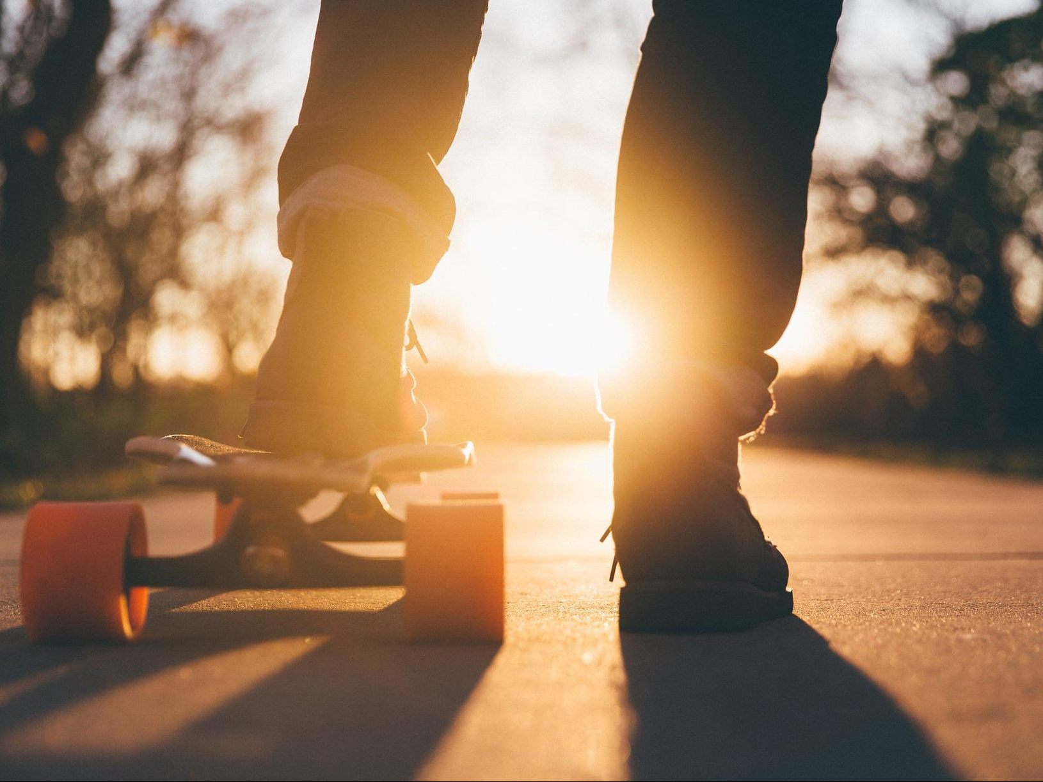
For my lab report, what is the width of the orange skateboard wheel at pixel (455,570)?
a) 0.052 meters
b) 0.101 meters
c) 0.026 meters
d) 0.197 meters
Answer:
a
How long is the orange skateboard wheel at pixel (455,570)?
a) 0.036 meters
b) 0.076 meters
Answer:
b
